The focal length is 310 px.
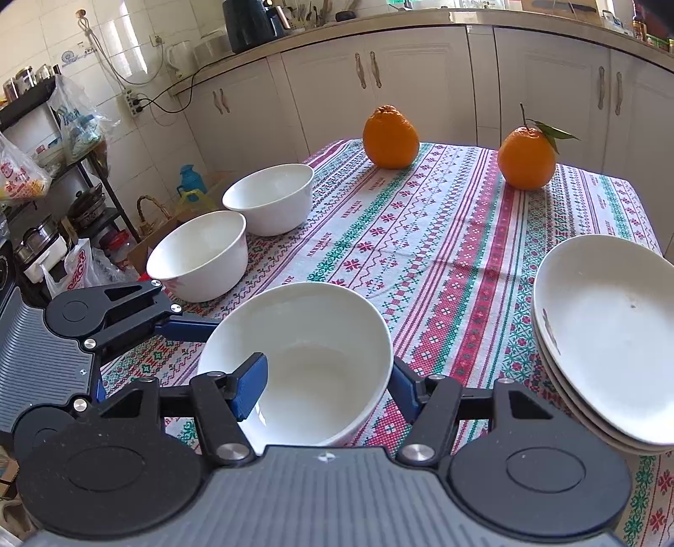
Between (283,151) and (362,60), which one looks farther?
(283,151)

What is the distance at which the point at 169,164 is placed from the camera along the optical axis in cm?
157.4

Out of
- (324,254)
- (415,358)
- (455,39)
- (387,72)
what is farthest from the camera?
(387,72)

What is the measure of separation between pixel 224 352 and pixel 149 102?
5.911 ft

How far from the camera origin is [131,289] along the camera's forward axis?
18.1 cm

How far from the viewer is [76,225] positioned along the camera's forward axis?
111.3 cm

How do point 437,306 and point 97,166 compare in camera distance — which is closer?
point 437,306

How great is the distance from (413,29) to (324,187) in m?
0.801

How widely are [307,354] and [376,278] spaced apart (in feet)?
0.404

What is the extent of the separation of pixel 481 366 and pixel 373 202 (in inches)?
9.60

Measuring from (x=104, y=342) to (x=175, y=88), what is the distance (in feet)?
6.101

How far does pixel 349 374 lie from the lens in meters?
0.162

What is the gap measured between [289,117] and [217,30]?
2.348ft

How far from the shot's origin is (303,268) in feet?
1.013

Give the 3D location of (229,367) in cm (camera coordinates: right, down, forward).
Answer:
(-5.3, 4.3, 16.4)

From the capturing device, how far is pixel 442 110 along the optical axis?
0.892m

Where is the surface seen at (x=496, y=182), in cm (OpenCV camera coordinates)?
(22.5, -14.1, 35.5)

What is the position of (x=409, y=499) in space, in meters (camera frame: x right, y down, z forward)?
(0.014, 0.035, 0.042)

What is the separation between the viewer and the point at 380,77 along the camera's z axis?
91.8 centimetres

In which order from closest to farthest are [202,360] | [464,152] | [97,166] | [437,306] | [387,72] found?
[202,360] → [437,306] → [464,152] → [387,72] → [97,166]

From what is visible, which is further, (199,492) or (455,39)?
(455,39)

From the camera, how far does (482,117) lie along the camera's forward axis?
82.8cm

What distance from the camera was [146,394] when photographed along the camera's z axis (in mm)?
76
